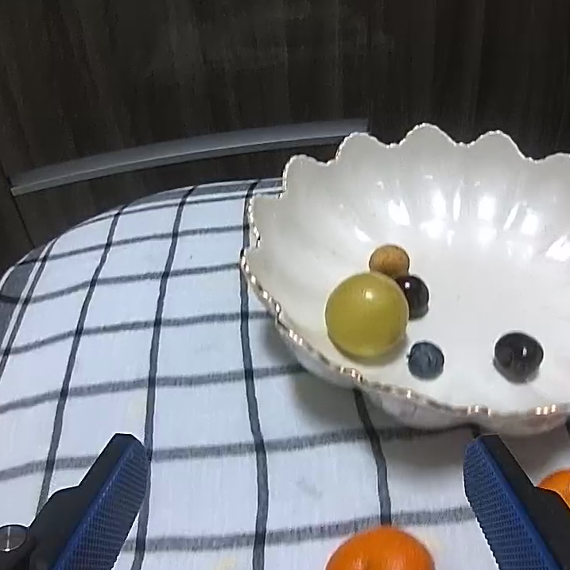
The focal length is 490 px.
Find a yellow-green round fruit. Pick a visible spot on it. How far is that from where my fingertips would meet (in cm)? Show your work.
Where the fingertips would meet: at (303, 438), depth ≈ 13.1 cm
Yellow-green round fruit: at (366, 313), depth ≈ 26.6 cm
Forward = object depth - fingertip depth = 26.6 - 13.1 = 13.5 cm
Right of the fingertips ≈ 3.4 cm
Down from the fingertips ≈ -3.4 cm
Straight-line distance = √(forward² + right² + down²) = √(13.5² + 3.4² + (-3.4)²) = 14.3 cm
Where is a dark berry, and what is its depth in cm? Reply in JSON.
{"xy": [520, 353], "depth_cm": 25.9}
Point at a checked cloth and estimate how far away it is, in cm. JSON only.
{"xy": [132, 324], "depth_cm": 32.8}
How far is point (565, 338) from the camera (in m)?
0.289
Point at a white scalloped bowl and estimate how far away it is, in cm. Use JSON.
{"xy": [507, 238], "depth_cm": 36.8}
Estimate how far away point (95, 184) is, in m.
0.700
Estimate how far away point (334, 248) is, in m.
0.360
